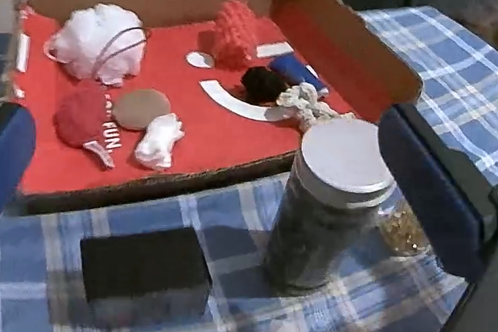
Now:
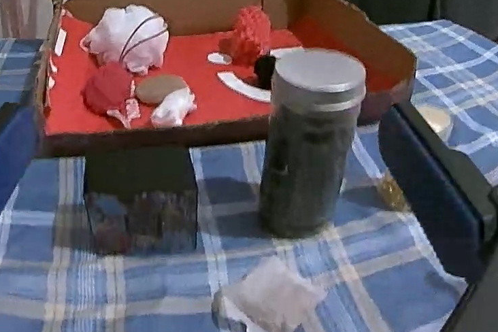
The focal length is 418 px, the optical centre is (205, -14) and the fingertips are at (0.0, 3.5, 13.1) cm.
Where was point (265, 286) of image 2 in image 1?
out of view
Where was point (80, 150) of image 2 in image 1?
[61, 207]
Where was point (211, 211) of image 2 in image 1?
[213, 268]
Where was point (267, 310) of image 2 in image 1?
out of view
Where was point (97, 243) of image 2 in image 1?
[100, 320]
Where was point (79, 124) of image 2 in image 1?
[55, 167]
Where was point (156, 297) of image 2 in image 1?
out of view
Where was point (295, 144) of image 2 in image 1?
[312, 229]
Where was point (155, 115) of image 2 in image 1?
[140, 151]
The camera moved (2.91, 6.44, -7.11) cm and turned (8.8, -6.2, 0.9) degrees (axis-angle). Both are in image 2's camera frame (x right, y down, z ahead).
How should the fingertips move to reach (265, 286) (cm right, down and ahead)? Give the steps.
Same point in image 1: out of view, so can't triangulate
Depth by eye ≈ 20.2 cm
Right of the camera ≈ 3.6 cm
Down from the camera ≈ 18.0 cm
Offset = (right, down, depth) - fingertips = (3.6, 18.0, 20.2) - (0.0, 3.5, 13.1) = (3.6, 14.5, 7.1) cm
Between the fingers? no
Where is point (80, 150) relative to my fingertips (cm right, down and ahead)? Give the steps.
Same point in image 1: (61, 207)
Lens distortion: too large to triangulate
Depth by eye ≈ 31.2 cm
Right of the camera ≈ -10.2 cm
Down from the camera ≈ 13.4 cm
Offset = (right, down, depth) - fingertips = (-10.2, 13.4, 31.2) - (0.0, 3.5, 13.1) = (-10.2, 9.9, 18.1) cm
Between the fingers? no
